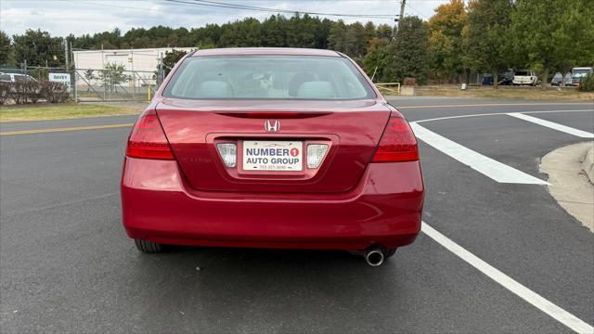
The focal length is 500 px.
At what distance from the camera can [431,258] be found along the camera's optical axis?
3990mm

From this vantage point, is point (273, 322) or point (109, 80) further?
point (109, 80)

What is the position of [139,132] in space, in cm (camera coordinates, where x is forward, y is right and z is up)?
(292, -92, 20)

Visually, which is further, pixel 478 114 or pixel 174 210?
pixel 478 114

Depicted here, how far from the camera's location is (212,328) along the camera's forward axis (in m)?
2.82

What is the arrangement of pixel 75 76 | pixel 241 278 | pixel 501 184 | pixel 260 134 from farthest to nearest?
pixel 75 76
pixel 501 184
pixel 241 278
pixel 260 134

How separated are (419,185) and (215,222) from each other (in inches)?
47.3

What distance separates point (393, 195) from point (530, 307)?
125 centimetres

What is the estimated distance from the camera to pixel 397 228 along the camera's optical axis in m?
2.87

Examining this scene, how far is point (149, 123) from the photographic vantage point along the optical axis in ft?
9.56

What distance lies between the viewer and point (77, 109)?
1900 cm

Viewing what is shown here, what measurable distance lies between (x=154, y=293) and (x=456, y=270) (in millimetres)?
2194

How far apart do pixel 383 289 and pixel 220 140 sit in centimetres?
154

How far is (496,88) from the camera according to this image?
4441cm

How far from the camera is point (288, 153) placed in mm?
2785

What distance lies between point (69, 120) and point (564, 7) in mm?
34570

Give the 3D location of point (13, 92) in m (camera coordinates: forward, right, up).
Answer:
(19.58, -11.17, 2.94)

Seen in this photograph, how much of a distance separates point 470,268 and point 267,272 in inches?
61.0

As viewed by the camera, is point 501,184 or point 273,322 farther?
point 501,184

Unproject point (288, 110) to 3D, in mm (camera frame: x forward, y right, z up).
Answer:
(2830, -50, 320)

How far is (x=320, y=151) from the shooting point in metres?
2.80

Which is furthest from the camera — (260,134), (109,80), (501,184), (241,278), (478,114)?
(109,80)

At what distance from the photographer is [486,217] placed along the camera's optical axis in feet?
17.1
